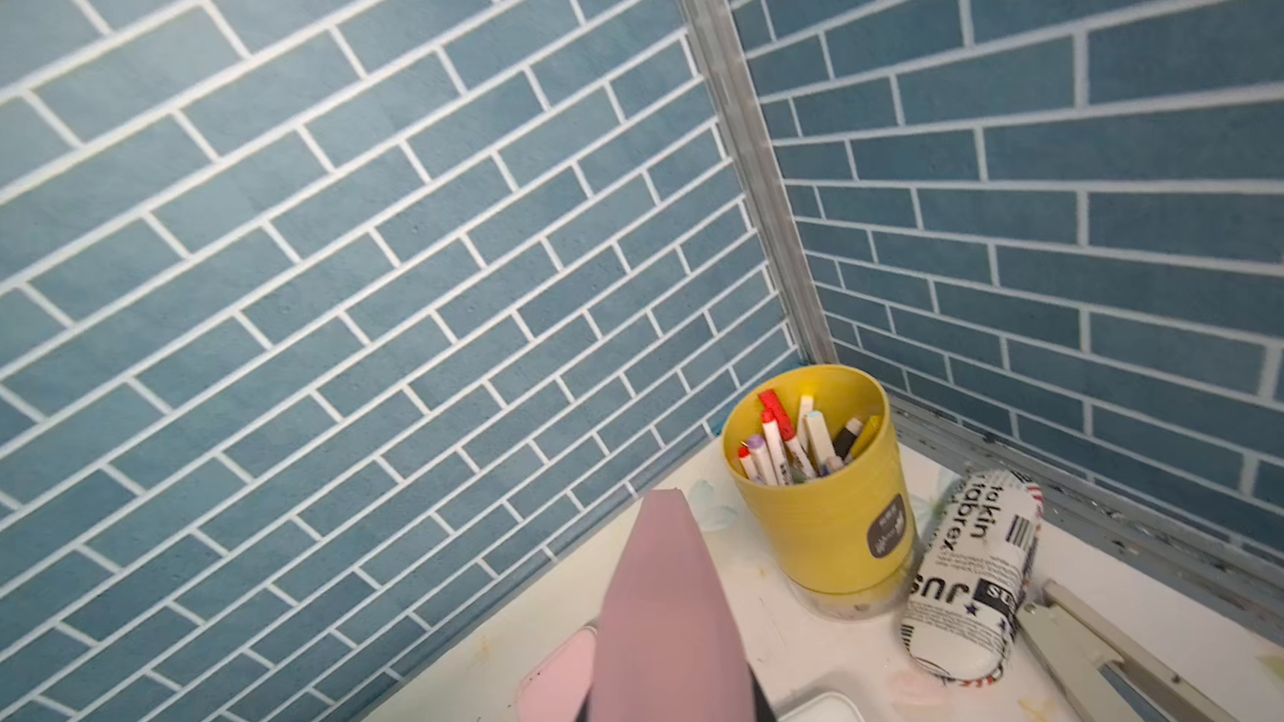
<question>Judging from the image, how far is the newsprint pouch at (970, 573) from the yellow pen pot at (822, 518)? Reply in plain English.</question>
<answer>distance from the newsprint pouch to the yellow pen pot is roughly 11.9 cm</answer>
<question>Find the distance between the newsprint pouch and the camera. Reply in plain English.</question>
<answer>The newsprint pouch has a depth from the camera of 34.4 cm.</answer>
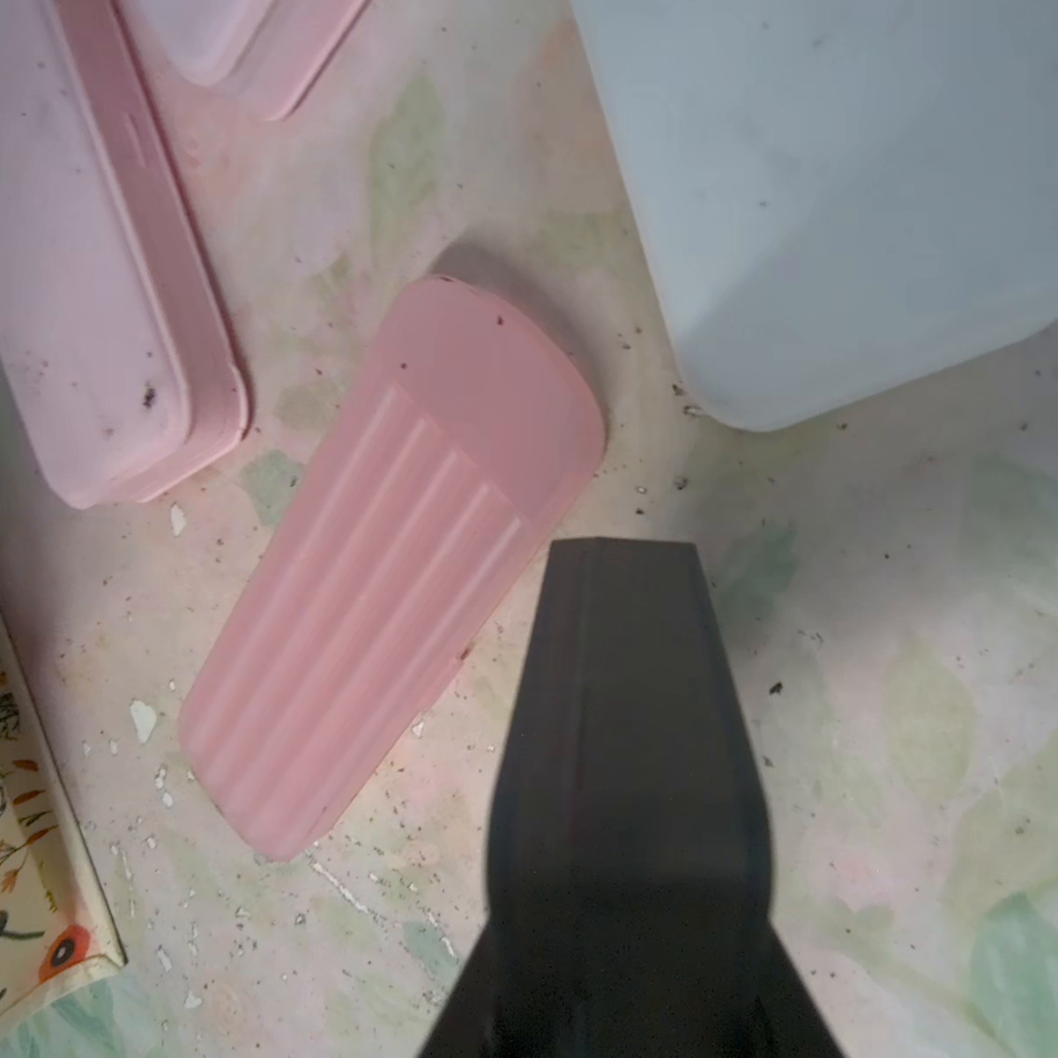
<question>Judging from the image, how far is the ribbed pink case at (391, 595) from the tabletop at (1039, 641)? Reply in plain English.</question>
<answer>distance from the ribbed pink case to the tabletop is roughly 18.1 cm</answer>
<question>Find the distance between the white tub and the camera. Reply in plain English.</question>
<answer>The white tub has a depth from the camera of 11.8 cm.</answer>
